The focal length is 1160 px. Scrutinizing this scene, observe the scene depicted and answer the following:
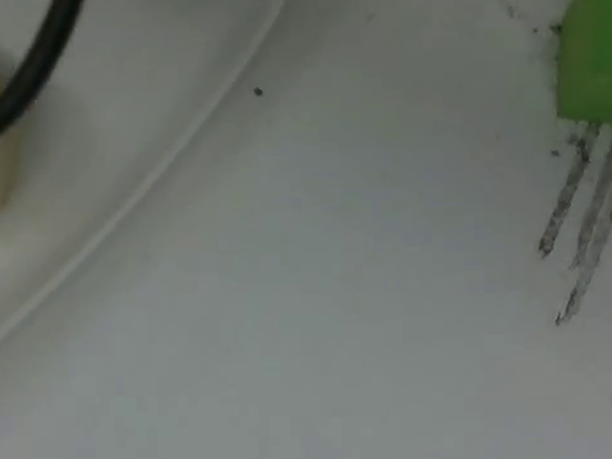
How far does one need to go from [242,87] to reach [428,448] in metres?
0.12

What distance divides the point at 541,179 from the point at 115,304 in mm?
135

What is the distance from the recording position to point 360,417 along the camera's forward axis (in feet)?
1.10

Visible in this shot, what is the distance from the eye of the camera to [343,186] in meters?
0.35

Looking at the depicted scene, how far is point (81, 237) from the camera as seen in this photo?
344 millimetres

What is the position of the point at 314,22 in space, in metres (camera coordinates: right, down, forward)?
(0.003, -0.065, 0.370)

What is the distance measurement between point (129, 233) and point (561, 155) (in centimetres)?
13.4

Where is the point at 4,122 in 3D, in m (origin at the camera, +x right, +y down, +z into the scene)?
(-0.083, -0.029, 0.320)

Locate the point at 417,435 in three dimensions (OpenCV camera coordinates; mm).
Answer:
(33, 60, 336)

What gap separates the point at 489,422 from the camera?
338 millimetres

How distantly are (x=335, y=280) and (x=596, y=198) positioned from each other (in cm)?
8.4

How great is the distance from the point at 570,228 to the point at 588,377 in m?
0.05

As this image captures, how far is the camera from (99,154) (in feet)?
1.15

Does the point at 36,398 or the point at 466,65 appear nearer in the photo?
the point at 36,398

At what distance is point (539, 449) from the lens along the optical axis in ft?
1.10

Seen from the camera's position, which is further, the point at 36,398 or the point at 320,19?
the point at 320,19

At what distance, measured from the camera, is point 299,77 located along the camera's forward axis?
36.4cm

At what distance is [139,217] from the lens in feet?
1.14

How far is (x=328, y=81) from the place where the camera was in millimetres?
364

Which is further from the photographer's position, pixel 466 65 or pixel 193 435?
pixel 466 65

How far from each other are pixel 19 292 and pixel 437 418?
12.8cm
